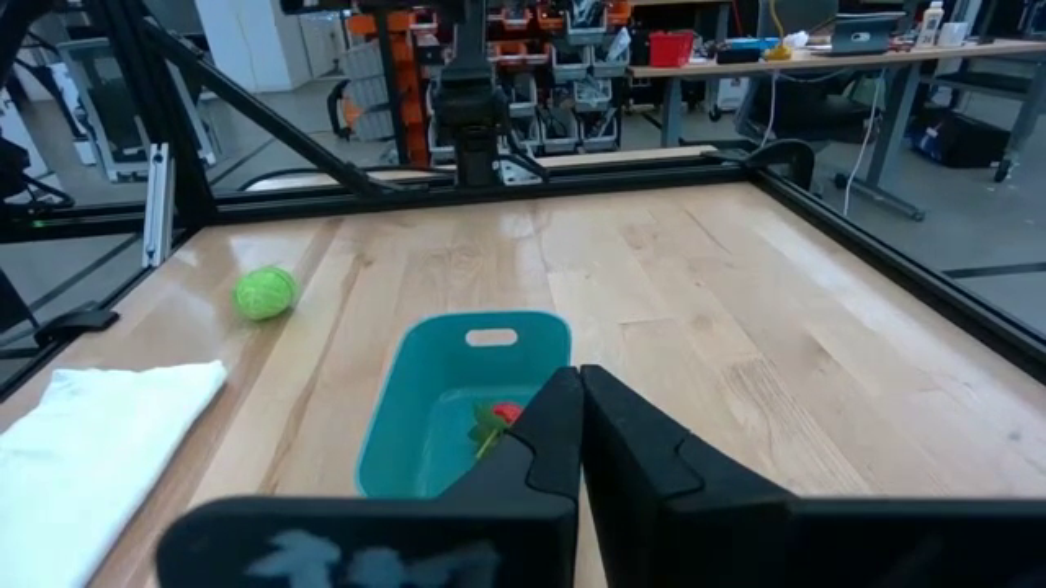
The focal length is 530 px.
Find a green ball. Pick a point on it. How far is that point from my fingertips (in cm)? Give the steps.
Where the fingertips would meet: at (576, 386), depth ≈ 10.9 cm
Green ball: at (267, 288), depth ≈ 45.8 cm
Forward = object depth - fingertip depth = 45.8 - 10.9 = 34.9 cm
Right of the fingertips ≈ -23.4 cm
Down from the fingertips ≈ -2.6 cm
Distance = sqrt(forward^2 + right^2 + down^2) = sqrt(34.9^2 + (-23.4)^2 + (-2.6)^2) = 42.1 cm
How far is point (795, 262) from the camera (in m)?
0.518
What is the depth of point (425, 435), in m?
0.333
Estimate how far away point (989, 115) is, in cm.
346.1
